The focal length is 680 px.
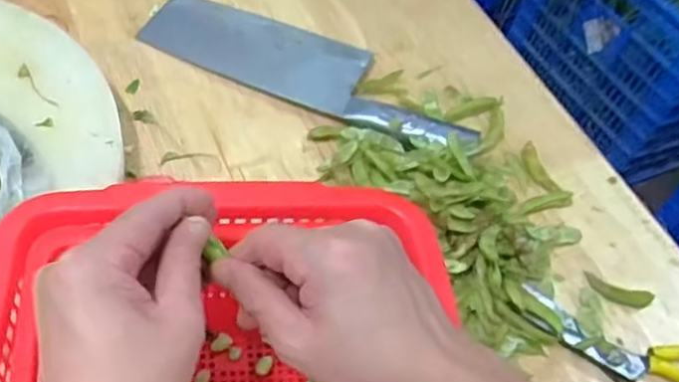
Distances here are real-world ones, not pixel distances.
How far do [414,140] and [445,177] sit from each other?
47mm

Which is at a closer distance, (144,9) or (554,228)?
(554,228)

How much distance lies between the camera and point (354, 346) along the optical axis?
314 millimetres

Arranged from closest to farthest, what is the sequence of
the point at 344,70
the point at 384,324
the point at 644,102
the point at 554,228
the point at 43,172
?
the point at 384,324, the point at 43,172, the point at 554,228, the point at 344,70, the point at 644,102

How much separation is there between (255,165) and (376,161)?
9.7cm

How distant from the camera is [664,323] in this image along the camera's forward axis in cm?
53.3

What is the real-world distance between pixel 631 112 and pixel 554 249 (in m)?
1.13

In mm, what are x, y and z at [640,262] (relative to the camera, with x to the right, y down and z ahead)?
(229, 56, 567)

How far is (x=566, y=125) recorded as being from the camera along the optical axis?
0.64 m

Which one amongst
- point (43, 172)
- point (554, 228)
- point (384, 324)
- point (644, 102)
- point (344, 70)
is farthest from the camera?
point (644, 102)

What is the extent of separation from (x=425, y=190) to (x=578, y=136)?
189 mm

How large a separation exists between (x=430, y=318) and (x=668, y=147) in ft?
4.93

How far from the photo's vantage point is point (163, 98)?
58.1cm

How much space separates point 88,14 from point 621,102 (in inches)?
50.09

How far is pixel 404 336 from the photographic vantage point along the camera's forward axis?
1.031ft

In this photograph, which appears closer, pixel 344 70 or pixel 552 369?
pixel 552 369

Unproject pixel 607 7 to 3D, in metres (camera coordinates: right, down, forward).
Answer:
(0.556, -0.386, 1.572)

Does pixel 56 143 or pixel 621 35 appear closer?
pixel 56 143

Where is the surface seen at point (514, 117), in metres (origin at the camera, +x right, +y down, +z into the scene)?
(0.152, -0.064, 0.645)

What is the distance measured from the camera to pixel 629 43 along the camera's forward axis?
1.55 meters

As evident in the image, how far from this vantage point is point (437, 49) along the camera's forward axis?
2.244 ft

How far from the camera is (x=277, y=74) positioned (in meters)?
0.62

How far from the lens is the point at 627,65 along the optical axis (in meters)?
1.56
